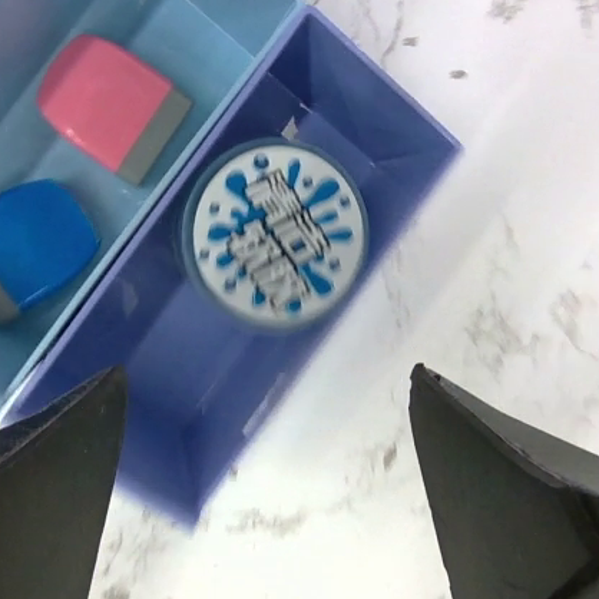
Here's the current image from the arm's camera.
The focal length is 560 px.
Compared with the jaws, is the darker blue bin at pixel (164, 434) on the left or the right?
left
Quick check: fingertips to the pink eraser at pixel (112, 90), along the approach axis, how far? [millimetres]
124 millimetres
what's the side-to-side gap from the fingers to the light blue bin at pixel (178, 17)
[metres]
left 0.038 metres
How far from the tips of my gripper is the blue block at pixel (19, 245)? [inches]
5.0 inches
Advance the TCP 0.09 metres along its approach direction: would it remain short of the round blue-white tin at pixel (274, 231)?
no
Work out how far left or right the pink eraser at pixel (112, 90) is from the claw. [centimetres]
left 6.0 centimetres
